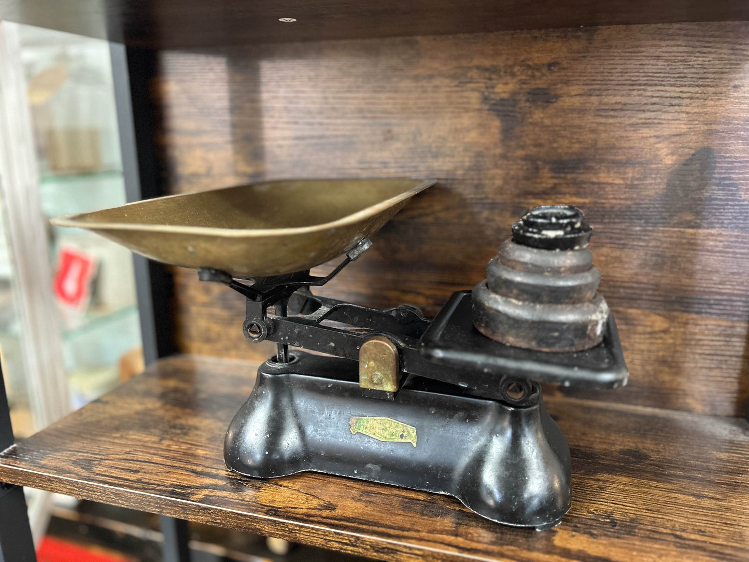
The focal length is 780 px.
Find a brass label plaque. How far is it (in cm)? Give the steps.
Pixel: (384, 429)
Edge pixels: (351, 422), (415, 435)
Apparent size = sqrt((415 - 351)^2 + (435 - 422)^2) = 65 px
Physical size ≈ 4.6 cm
Distance = focal length * physical size / apparent size = 780 * 4.6 / 65 = 55.2 cm
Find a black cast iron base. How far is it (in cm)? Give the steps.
Pixel: (415, 449)
Edge pixels: (242, 407), (568, 473)
Apparent size = sqrt((568 - 242)^2 + (473 - 407)^2) = 333 px
Physical size ≈ 23.1 cm
Distance = focal length * physical size / apparent size = 780 * 23.1 / 333 = 54.1 cm
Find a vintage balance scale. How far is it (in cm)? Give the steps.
Pixel: (394, 355)
Edge pixels: (57, 220), (614, 387)
Apparent size = sqrt((614 - 57)^2 + (387 - 220)^2) = 581 px
Physical size ≈ 39.3 cm
Distance = focal length * physical size / apparent size = 780 * 39.3 / 581 = 52.8 cm
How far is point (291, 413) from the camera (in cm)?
56.3
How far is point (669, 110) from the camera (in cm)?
61.3
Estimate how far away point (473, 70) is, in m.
0.647
